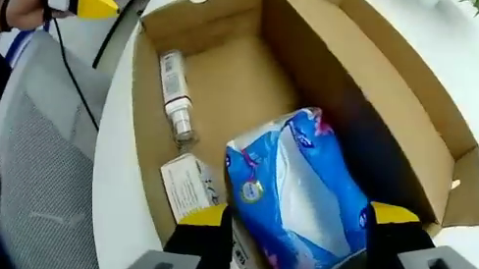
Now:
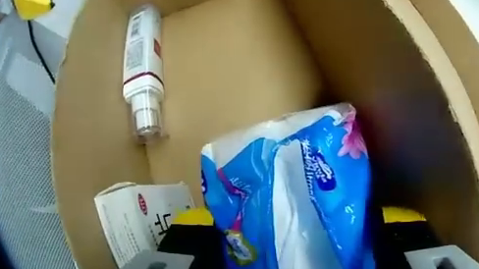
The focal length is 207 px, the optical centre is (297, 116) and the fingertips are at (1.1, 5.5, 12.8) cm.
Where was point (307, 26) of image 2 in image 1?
[287, 62]
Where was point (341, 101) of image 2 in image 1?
[311, 105]
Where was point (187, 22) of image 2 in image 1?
[203, 61]
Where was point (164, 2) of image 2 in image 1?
[186, 47]
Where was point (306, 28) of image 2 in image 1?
[287, 63]
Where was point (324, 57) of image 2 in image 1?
[302, 83]
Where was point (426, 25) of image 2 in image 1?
[378, 51]
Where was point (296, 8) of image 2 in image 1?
[279, 50]
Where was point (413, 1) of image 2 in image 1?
[367, 33]
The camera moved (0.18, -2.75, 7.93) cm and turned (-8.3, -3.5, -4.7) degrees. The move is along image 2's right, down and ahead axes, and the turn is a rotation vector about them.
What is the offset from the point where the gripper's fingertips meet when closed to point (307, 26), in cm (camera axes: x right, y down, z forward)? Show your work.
Same point in image 1: (287, 62)
Lens distortion: small
With the camera's turn undone = (287, 62) rotated by (8.3, 3.5, 4.7) degrees = (305, 28)
Disparity in x = 305 - 307 = -2 px, too small to triangulate
Depth by eye ≈ 14.4 cm
Right of the camera ≈ 0.8 cm
Down from the camera ≈ -6.6 cm
From the fingertips = (right, down, depth) - fingertips = (0.8, -6.6, 14.4) - (1.1, 5.5, 12.8) = (-0.3, -12.1, 1.6) cm
Between the fingers? no
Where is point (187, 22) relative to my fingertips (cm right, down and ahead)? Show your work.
Same point in image 1: (203, 61)
Lens distortion: too large to triangulate
Depth by eye ≈ 15.8 cm
Right of the camera ≈ -10.1 cm
Down from the camera ≈ -8.7 cm
From the fingertips = (right, down, depth) - fingertips = (-10.1, -8.7, 15.8) - (1.1, 5.5, 12.8) = (-11.2, -14.2, 3.0) cm
Between the fingers? no
